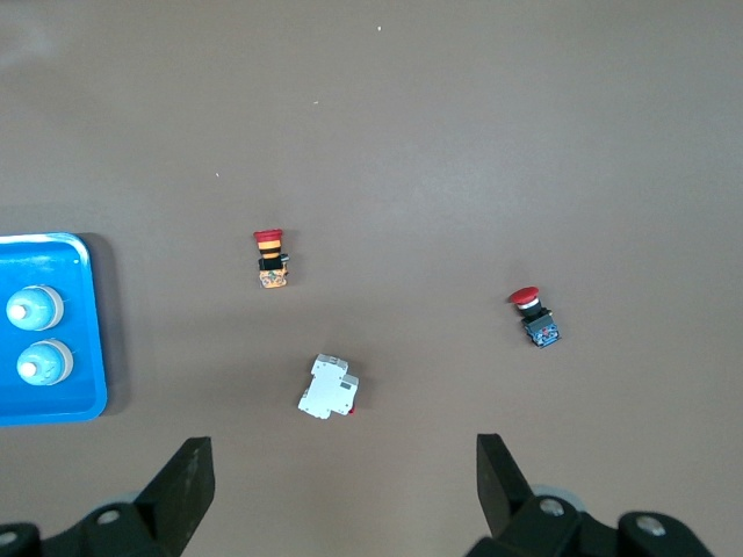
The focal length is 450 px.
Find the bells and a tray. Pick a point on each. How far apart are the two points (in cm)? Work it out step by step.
Bells: at (34, 309), depth: about 60.3 cm
Tray: at (94, 337), depth: about 61.0 cm
Difference across the image: about 8.7 cm
Depth difference = 61.0 - 60.3 = 0.7 cm
Straight-line distance = sqrt(difference across the image^2 + depth difference^2) = sqrt(8.7^2 + 0.7^2) = 8.7 cm
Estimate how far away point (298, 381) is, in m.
0.641
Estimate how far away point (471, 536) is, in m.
0.661
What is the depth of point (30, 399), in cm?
65.2
